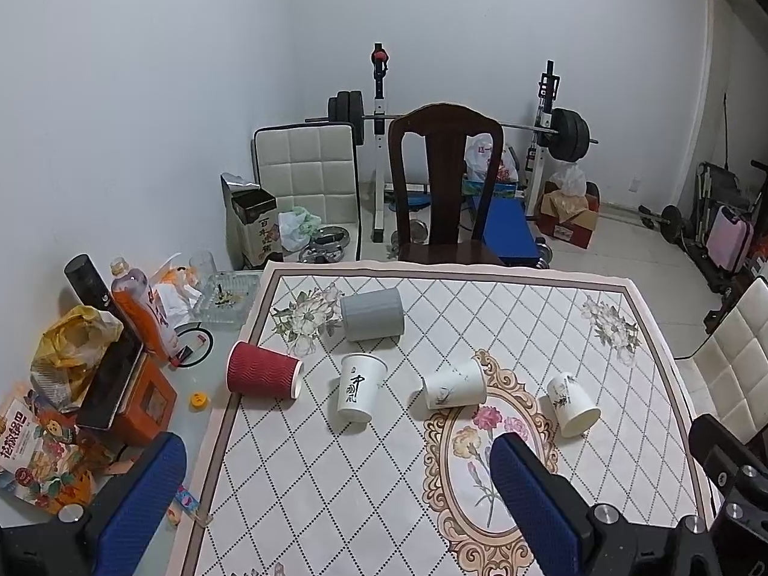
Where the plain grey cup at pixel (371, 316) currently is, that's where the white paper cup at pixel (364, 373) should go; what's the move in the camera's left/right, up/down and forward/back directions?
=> right 1.6 cm, up 8.5 cm, forward 7.1 cm
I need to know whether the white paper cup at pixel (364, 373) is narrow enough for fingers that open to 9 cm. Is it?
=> yes
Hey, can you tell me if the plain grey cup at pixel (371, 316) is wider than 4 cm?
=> yes
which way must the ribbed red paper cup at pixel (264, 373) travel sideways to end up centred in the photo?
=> right
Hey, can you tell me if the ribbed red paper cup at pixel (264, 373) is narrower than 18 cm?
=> yes
